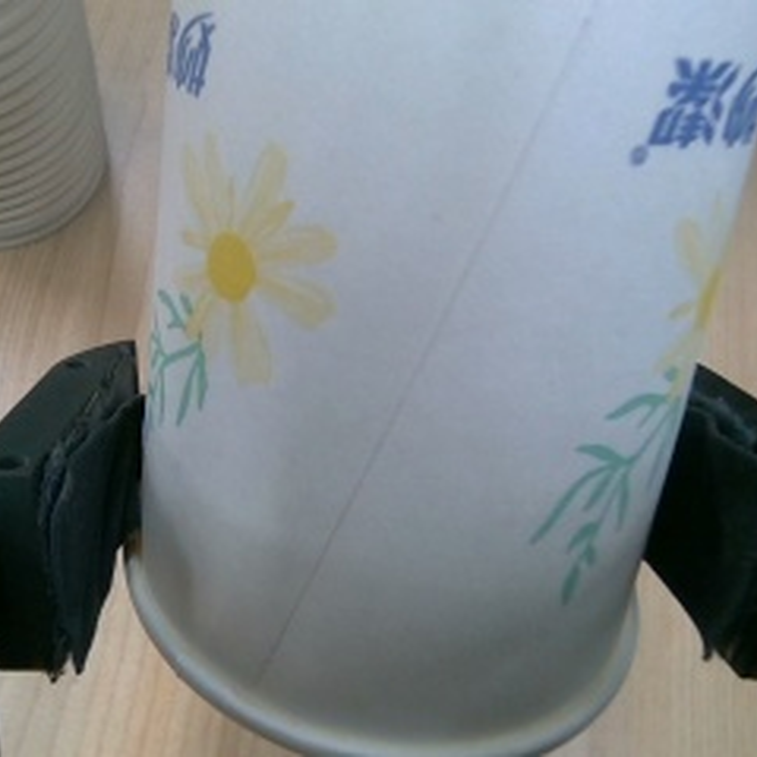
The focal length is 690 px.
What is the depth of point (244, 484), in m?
0.069
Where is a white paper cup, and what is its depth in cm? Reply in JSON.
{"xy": [455, 171], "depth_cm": 5.4}
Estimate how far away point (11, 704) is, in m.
0.177
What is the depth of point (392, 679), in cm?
7.1
